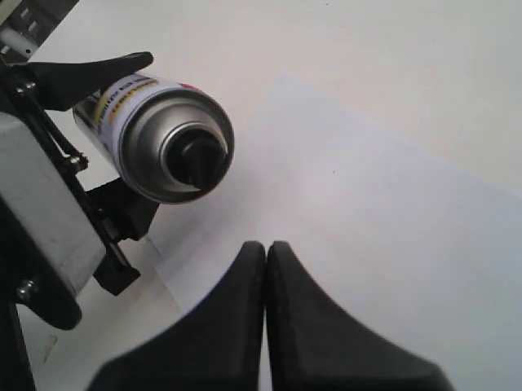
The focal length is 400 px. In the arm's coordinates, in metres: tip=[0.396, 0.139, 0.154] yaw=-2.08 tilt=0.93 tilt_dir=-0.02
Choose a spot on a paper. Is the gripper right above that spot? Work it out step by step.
Paper: at (410, 242)
Spot straight below the gripper: (407, 336)
Error right in the picture ≈ 0.011 m
Error up in the picture ≈ 0.062 m
Picture right, in the arm's axes = (cos(yaw), sin(yaw)) = (cos(-2.08), sin(-2.08)) = (-0.487, -0.873)
Picture up, in the arm's axes = (-sin(yaw), cos(yaw)) = (0.873, -0.487)
Move = error right × picture right + error up × picture up = 0.011 × (-0.487, -0.873) + 0.062 × (0.873, -0.487) = (0.049, -0.040) m
New position = tip + move = (0.396, 0.139) + (0.049, -0.040) = (0.445, 0.099) m
Length of the move = √(0.049² + (-0.040)²) = 0.063 m
Lined up (within 0.02 m)? 0.063 ≥ 0.02, so no
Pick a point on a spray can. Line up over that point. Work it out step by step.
Spray can: at (165, 134)
Spot straight below the gripper: (407, 336)
Error right in the picture ≈ -0.067 m
Error up in the picture ≈ 0.084 m
Picture right, in the arm's axes = (cos(yaw), sin(yaw)) = (cos(-2.08), sin(-2.08)) = (-0.487, -0.873)
Picture up, in the arm's axes = (-sin(yaw), cos(yaw)) = (0.873, -0.487)
Move = error right × picture right + error up × picture up = -0.067 × (-0.487, -0.873) + 0.084 × (0.873, -0.487) = (0.106, 0.018) m
New position = tip + move = (0.396, 0.139) + (0.106, 0.018) = (0.502, 0.157) m
Length of the move = √(0.106² + 0.018²) = 0.108 m
Lined up before the move (within 0.02 m)? 0.108 ≥ 0.02, so no
